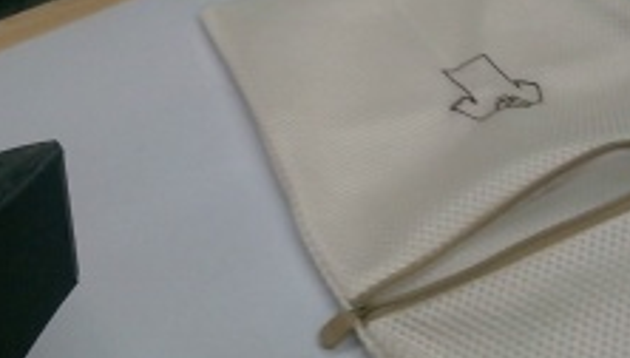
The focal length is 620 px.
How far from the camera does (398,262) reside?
282 mm

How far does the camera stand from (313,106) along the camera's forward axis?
37.7 centimetres

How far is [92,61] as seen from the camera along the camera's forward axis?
43.4 cm

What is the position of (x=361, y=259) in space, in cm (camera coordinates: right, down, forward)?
(2.2, 3.8, 29.6)

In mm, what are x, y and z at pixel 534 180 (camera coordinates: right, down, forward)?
(103, 0, 288)

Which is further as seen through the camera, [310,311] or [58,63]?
[58,63]

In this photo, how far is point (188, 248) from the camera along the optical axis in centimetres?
31.2

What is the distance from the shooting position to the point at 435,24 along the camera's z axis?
43.9 centimetres

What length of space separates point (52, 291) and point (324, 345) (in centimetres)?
19.6

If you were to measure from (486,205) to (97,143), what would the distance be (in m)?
0.229

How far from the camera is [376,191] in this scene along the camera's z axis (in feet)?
1.082

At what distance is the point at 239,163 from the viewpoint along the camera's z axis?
35.4cm

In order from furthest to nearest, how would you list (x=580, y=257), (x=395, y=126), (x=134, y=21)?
(x=134, y=21) > (x=395, y=126) > (x=580, y=257)

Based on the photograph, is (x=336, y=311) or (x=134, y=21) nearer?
(x=336, y=311)

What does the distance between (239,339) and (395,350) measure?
6.8 centimetres

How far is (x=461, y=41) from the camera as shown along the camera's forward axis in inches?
16.69

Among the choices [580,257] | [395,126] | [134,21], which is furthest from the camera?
[134,21]

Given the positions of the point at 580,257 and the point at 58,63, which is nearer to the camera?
the point at 580,257

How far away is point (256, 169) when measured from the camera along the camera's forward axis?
0.350 meters

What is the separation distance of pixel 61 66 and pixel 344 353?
296 mm

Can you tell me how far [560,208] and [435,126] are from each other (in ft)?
0.319

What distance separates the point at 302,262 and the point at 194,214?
2.60 inches

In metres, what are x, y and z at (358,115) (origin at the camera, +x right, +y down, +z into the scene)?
(0.027, -0.039, 0.374)
